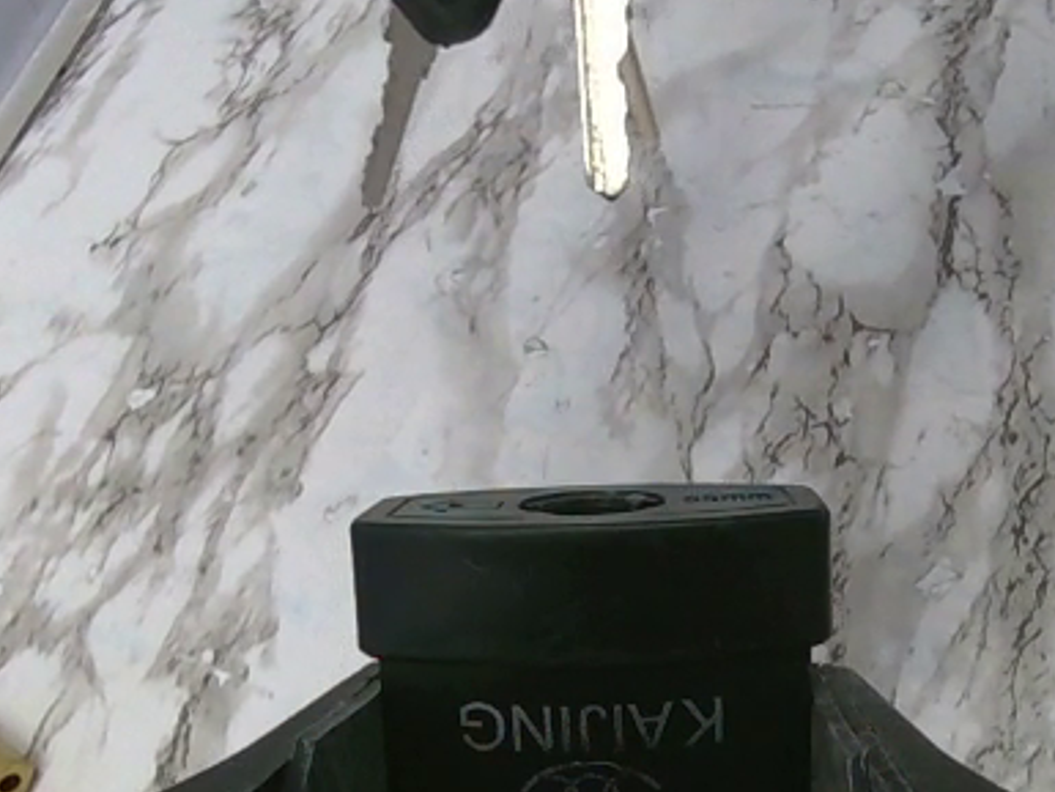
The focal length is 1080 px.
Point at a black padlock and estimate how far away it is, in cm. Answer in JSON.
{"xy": [587, 648], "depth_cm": 12.0}
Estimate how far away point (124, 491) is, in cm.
36.4
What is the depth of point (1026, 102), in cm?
31.7
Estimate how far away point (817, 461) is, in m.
0.293
